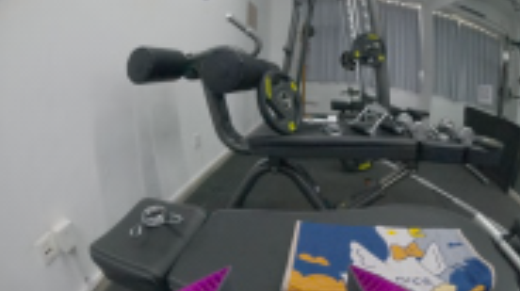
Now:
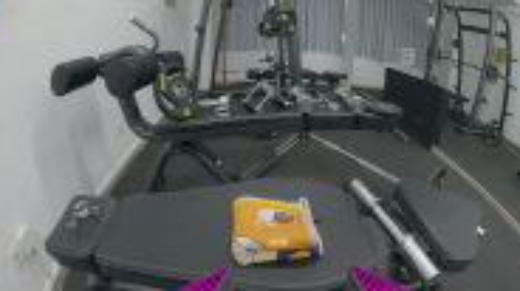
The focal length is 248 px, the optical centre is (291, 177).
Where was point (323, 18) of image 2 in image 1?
[401, 53]
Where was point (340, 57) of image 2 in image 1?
[418, 96]
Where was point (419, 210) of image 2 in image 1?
out of view
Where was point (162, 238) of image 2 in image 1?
[283, 267]
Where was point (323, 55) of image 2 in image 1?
[402, 92]
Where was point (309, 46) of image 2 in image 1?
[388, 82]
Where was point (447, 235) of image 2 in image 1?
out of view
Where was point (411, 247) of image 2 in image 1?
out of view
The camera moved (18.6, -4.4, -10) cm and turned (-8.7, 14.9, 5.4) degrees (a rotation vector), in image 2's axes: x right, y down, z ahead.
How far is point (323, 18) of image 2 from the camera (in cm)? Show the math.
Match in image 1: (401, 53)
Lens distortion: too large to triangulate
Estimated depth ≈ 408.5 cm
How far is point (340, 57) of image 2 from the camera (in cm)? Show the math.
Match in image 1: (418, 96)
Lens distortion: too large to triangulate
Estimated depth ≈ 457.6 cm
